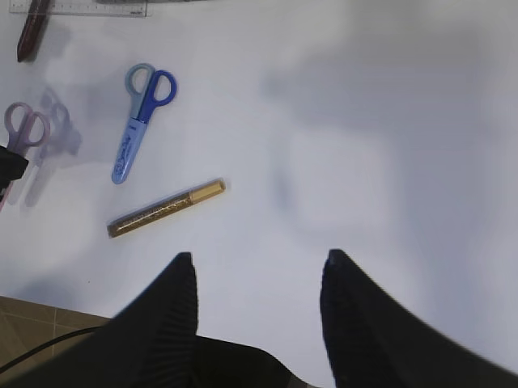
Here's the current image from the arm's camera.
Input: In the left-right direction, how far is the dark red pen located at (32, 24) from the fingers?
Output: 22.7 centimeters left
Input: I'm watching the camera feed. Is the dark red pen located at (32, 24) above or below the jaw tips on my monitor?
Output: Above
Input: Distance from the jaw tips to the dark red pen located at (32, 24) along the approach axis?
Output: Approx. 35.4 centimeters
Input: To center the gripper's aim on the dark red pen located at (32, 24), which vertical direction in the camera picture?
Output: Up
